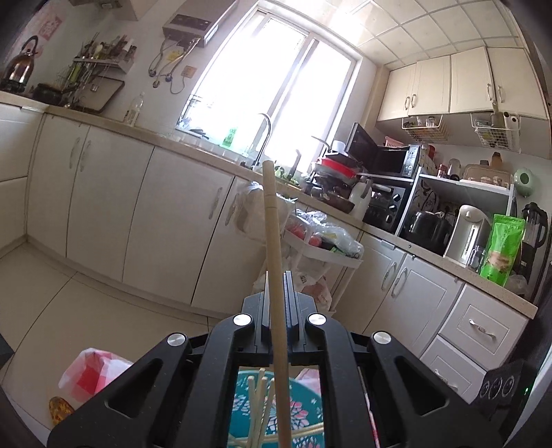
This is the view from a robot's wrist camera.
I want to know how far the spot at (148,287) is from the camera. Use mm. 866
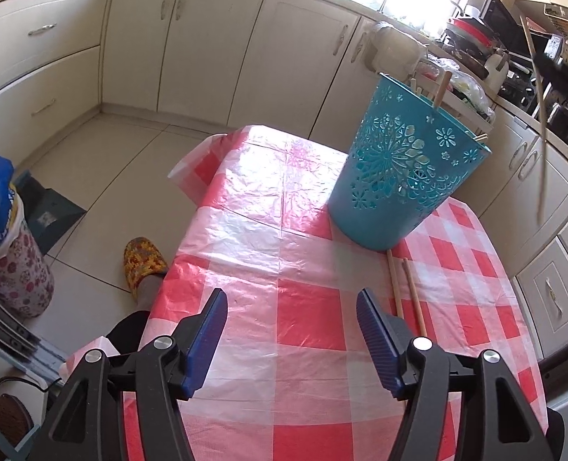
I want to know how far the spot at (221,142) is from the camera. Use mm. 427
